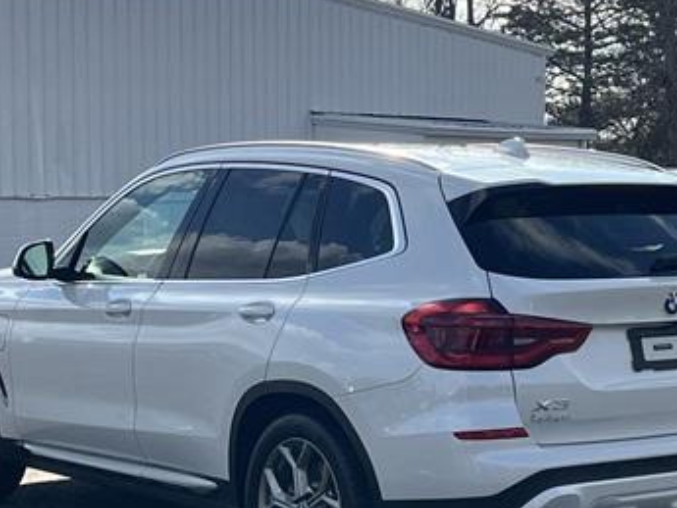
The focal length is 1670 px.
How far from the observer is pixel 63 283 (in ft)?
25.5

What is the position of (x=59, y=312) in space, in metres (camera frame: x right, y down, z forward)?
(-1.28, 0.27, 7.70)

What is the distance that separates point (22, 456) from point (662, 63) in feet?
139

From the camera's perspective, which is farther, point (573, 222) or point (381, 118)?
point (381, 118)

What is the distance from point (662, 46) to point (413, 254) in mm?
43928

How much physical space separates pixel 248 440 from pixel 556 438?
137 centimetres

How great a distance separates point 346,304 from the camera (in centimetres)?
611

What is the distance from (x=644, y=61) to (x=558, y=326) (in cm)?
4491

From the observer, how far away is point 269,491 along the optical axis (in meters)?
6.38

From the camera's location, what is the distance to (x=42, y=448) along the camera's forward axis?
7871 mm

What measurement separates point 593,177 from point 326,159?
110cm

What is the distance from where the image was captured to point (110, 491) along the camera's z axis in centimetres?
883

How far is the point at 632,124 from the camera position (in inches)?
1986

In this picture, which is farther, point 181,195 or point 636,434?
point 181,195

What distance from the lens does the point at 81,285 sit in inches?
301

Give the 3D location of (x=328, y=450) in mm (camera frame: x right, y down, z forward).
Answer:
(-36, 710, 6028)

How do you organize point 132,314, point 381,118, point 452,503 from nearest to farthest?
point 452,503 < point 132,314 < point 381,118

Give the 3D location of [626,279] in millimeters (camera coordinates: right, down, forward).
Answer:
(1035, 91, 5956)

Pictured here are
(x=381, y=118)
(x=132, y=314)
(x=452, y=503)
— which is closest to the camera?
(x=452, y=503)

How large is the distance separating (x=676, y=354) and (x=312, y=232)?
4.90 ft

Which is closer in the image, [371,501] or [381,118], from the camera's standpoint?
[371,501]

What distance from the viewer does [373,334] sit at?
592 centimetres

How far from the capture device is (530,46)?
3446 centimetres
